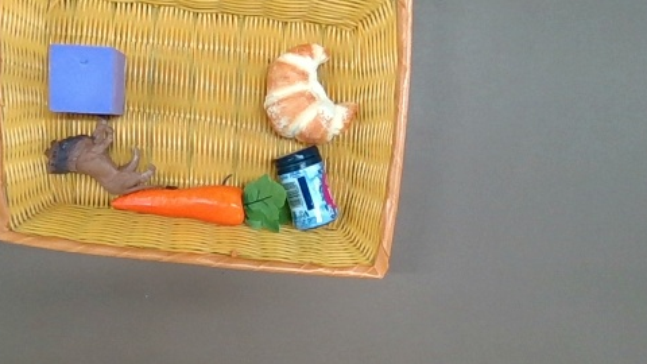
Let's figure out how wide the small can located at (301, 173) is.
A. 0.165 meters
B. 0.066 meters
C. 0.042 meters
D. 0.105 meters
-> C. 0.042 meters
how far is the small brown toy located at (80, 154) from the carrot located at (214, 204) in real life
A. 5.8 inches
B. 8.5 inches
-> A. 5.8 inches
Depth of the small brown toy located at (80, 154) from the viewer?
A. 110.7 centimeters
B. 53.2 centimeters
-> B. 53.2 centimeters
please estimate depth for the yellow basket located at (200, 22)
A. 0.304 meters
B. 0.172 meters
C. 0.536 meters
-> C. 0.536 meters
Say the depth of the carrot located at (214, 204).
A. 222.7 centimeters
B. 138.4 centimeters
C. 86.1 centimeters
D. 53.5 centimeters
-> D. 53.5 centimeters
